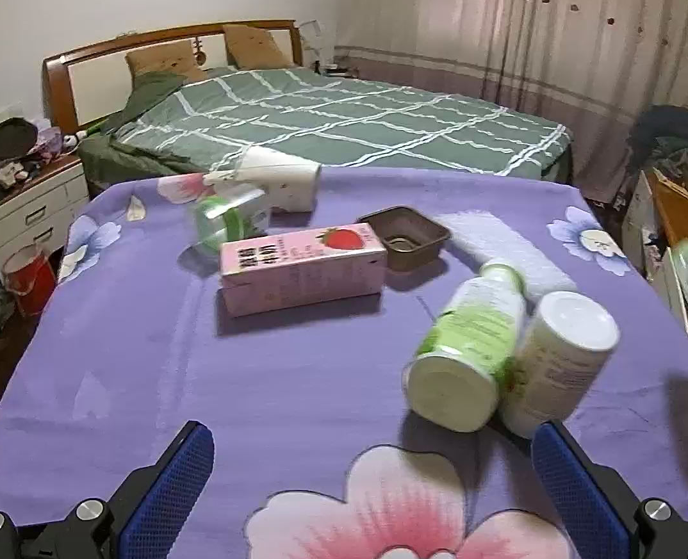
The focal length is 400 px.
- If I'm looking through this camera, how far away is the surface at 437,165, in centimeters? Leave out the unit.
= 106.8
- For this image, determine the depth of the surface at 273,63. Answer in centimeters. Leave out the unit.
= 238.4
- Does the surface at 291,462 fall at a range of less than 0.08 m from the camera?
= nope
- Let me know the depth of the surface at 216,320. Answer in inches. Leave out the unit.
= 11.3
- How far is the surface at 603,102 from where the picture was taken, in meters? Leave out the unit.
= 2.197
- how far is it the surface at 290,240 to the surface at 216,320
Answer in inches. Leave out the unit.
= 3.3
